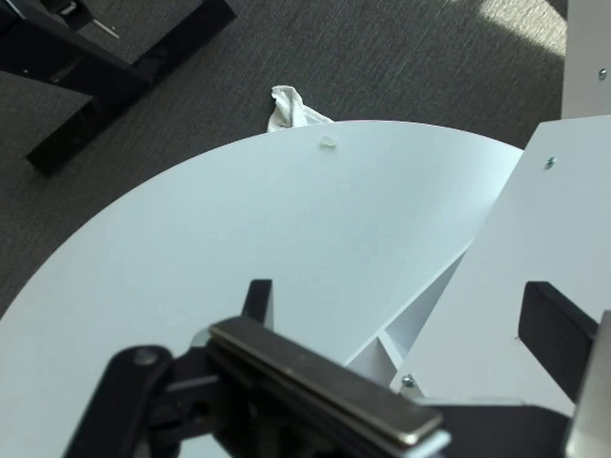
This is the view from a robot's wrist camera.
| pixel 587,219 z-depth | 266 millimetres |
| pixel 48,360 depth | 546 millimetres |
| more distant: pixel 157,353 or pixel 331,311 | pixel 331,311 |
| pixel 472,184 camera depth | 549 millimetres |
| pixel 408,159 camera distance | 540 millimetres |
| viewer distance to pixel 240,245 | 542 millimetres |
